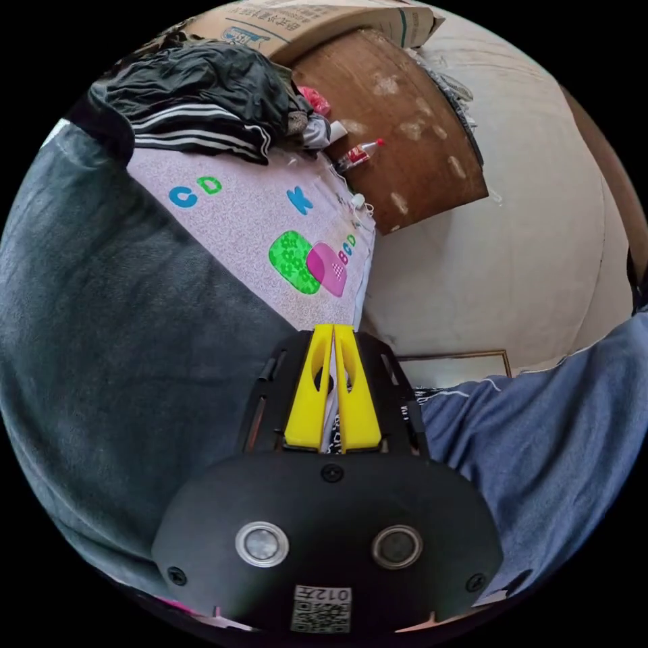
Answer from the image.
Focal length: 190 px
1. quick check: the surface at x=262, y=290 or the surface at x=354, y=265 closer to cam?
The surface at x=262, y=290.
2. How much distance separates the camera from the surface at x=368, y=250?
65.5 cm.
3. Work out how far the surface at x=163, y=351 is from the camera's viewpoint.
14.1 cm.
